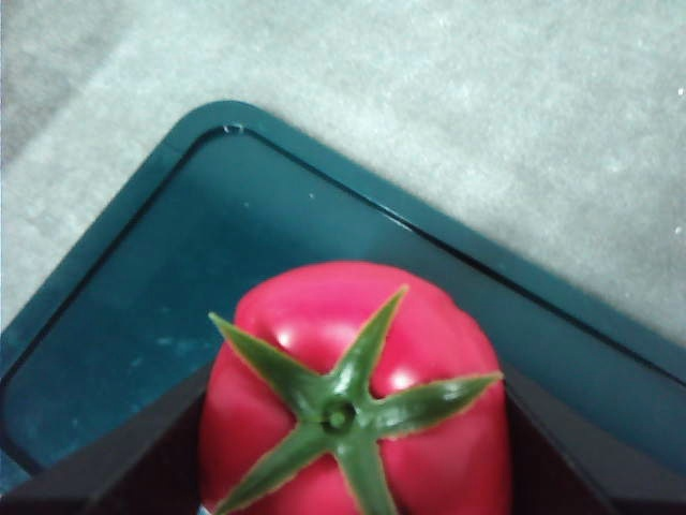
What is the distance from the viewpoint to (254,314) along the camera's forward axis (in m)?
0.104

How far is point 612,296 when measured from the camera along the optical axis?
0.170m

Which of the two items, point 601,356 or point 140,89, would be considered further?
point 140,89

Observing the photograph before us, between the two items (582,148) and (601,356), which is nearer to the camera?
(601,356)

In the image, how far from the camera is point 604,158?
0.186 meters

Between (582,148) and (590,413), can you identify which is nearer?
(590,413)

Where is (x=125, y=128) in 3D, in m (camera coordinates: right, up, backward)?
(-0.095, 0.054, -0.205)

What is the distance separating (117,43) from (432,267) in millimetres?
173

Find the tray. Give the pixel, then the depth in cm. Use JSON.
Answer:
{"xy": [161, 321], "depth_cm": 17.5}

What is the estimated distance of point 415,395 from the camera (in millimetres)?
91

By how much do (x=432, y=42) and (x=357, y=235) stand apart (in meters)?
0.094

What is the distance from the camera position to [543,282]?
0.168 metres

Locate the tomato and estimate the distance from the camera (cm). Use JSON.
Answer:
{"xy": [353, 397], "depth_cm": 9.3}

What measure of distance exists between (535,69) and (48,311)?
8.30 inches

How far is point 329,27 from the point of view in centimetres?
21.3

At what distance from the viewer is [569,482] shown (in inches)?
2.99

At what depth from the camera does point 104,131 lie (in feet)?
0.674

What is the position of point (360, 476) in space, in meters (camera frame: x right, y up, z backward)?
(0.002, -0.041, -0.090)

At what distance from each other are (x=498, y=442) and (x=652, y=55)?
0.602 ft
